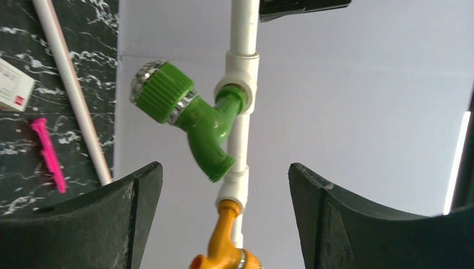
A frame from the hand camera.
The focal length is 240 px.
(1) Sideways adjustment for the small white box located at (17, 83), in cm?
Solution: left 31.2 cm
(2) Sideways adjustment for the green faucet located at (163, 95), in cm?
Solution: left 3.7 cm
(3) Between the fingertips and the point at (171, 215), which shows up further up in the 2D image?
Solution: the fingertips
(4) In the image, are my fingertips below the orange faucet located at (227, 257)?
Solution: no
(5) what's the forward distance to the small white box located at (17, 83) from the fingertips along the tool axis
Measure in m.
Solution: 0.207 m
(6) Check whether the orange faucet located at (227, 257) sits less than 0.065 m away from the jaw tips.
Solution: no
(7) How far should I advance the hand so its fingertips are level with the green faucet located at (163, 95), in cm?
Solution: 3.3 cm
